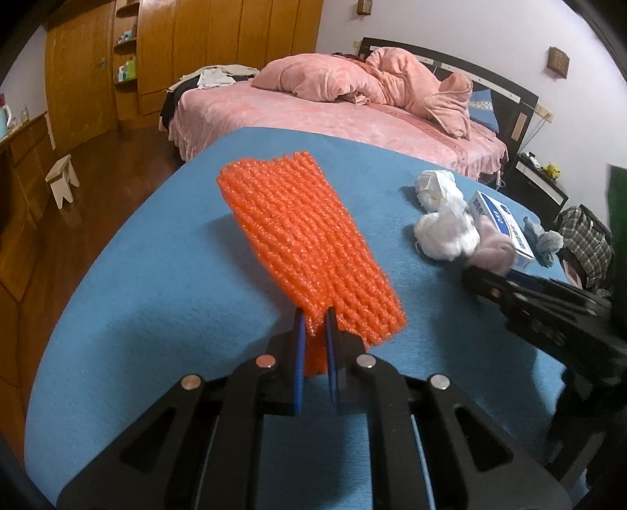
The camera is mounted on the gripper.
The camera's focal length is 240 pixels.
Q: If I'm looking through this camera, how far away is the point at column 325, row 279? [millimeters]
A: Roughly 122 millimeters from the viewpoint.
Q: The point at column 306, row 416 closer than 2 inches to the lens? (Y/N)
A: N.
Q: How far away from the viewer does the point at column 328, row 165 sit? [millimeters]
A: About 281 millimeters.
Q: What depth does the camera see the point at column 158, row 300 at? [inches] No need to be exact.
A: It's 5 inches away.
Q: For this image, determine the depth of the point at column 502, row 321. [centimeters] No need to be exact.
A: Looks like 15 centimeters.
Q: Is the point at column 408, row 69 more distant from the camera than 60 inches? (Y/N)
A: N.
